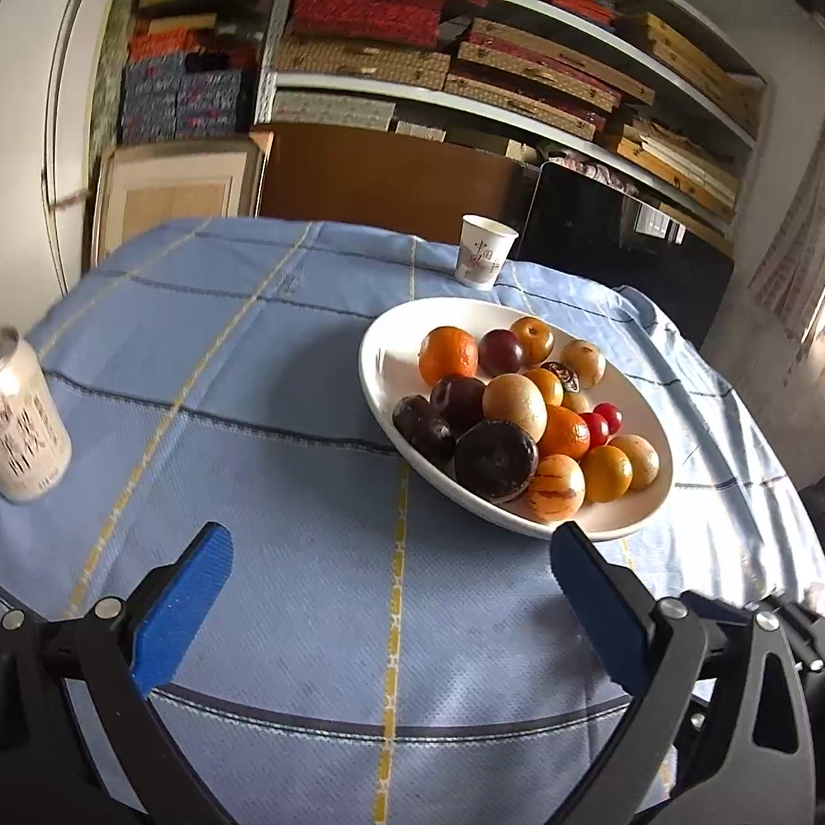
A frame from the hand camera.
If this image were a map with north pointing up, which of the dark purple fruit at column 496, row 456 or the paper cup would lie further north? The paper cup.
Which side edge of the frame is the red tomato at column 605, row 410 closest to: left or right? Right.
